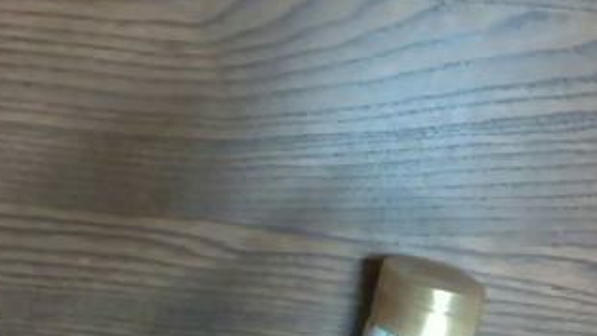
Query: How far back from the lens is pixel (197, 293)? (in cm) Answer in a sentence.
Result: The range from the camera to pixel (197, 293) is 31.1 cm.
Query: please estimate depth for pixel (521, 272)
(in cm) Answer in a sentence.
Result: The camera is separated from pixel (521, 272) by 31.4 cm.
Query: How far from the camera would you say pixel (477, 214) is? (in cm) Answer in a sentence.
Result: Pixel (477, 214) lies at roughly 31.2 cm from the camera.
Query: For the log: distance between pixel (433, 189) and pixel (521, 272)? (in cm) Answer in a sentence.
Result: Pixel (433, 189) and pixel (521, 272) are 6.0 cm apart.
Query: How long would a straight line from pixel (519, 151) to pixel (477, 214) be? (in cm) Answer in a sentence.
Result: Pixel (477, 214) lies at a distance from pixel (519, 151) of about 3.8 cm.
